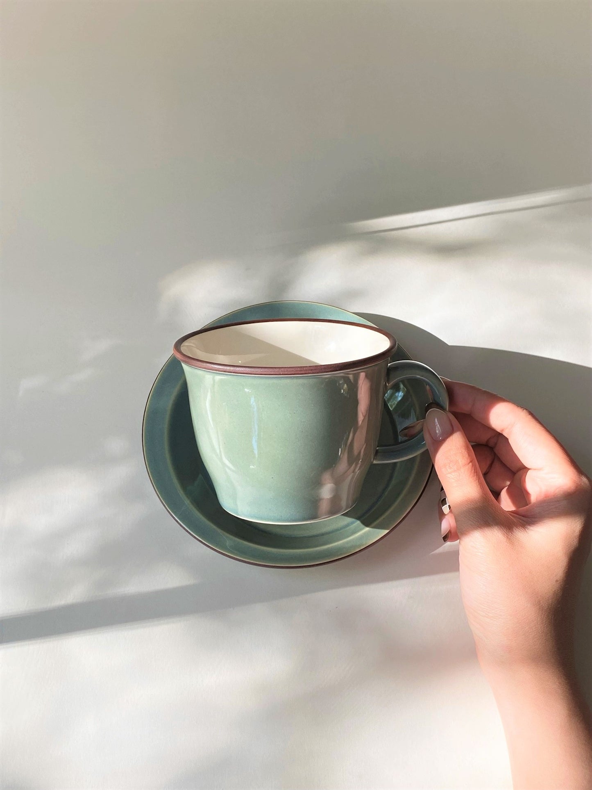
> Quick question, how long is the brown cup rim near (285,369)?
around 9.5 cm
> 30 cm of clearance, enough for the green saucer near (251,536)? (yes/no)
yes
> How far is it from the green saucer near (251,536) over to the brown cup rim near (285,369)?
around 11.0 cm
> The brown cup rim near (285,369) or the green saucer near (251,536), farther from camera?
the green saucer
